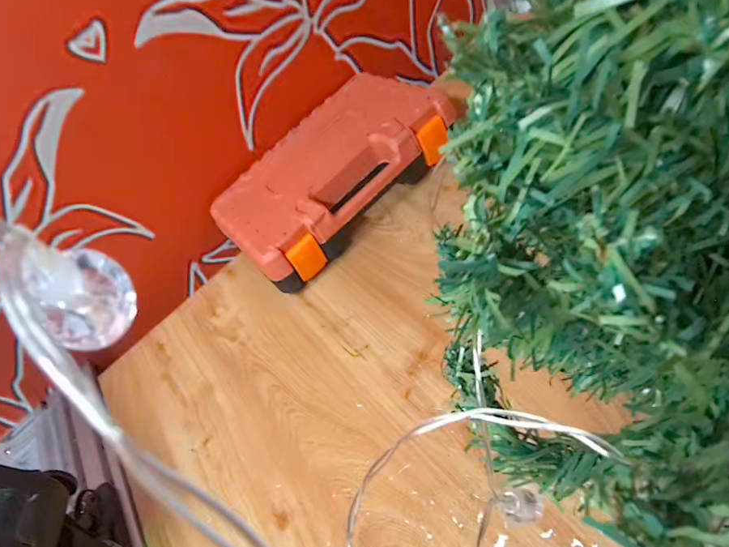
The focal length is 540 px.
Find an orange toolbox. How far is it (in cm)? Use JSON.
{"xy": [333, 182], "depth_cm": 59.7}
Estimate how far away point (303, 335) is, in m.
0.559
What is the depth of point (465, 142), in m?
0.156
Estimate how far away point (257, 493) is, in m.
0.472
